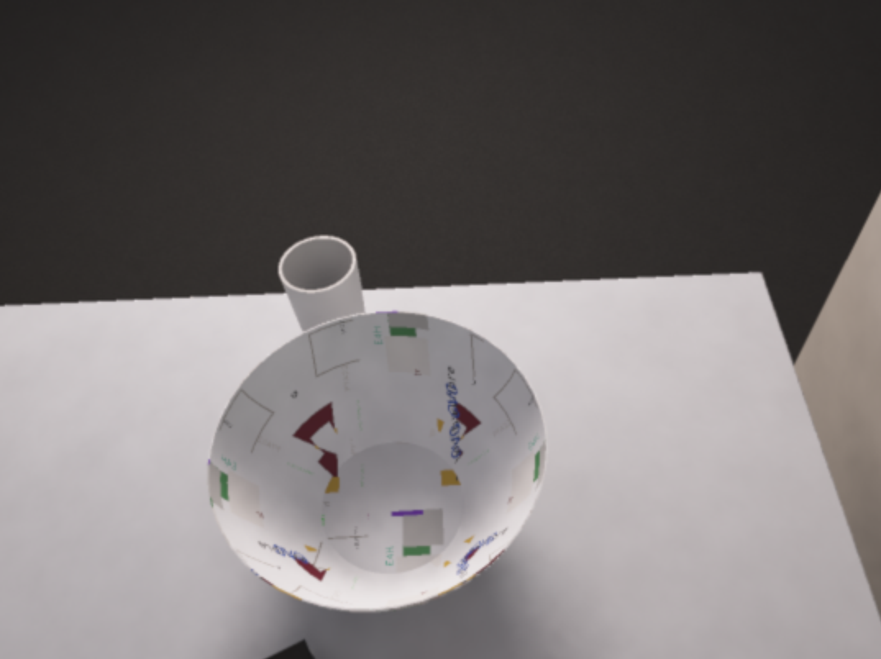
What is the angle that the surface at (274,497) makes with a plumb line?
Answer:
35 degrees.
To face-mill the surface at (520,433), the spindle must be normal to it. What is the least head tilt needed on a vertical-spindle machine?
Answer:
62 degrees.
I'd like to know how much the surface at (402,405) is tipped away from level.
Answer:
52 degrees.
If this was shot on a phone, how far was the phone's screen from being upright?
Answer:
50 degrees.
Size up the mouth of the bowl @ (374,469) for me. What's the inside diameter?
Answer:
25 cm.
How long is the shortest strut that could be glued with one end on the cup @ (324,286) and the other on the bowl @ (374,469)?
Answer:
4 cm.
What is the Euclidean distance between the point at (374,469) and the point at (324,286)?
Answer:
20 cm.
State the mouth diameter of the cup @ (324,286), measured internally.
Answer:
7 cm.
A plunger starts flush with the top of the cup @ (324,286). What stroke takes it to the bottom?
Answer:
10 cm.
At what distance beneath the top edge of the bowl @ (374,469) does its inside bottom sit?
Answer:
11 cm.
